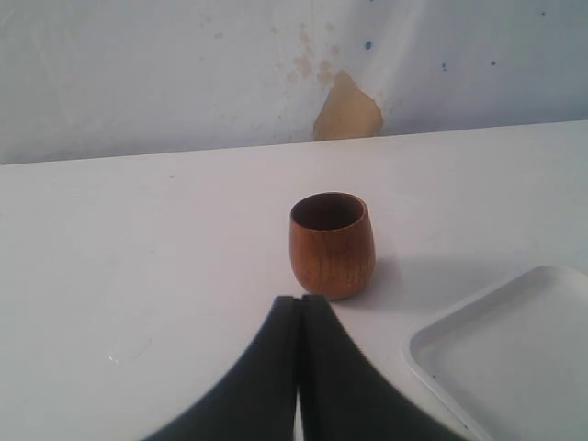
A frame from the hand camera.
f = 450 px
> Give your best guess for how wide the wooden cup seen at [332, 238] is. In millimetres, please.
72
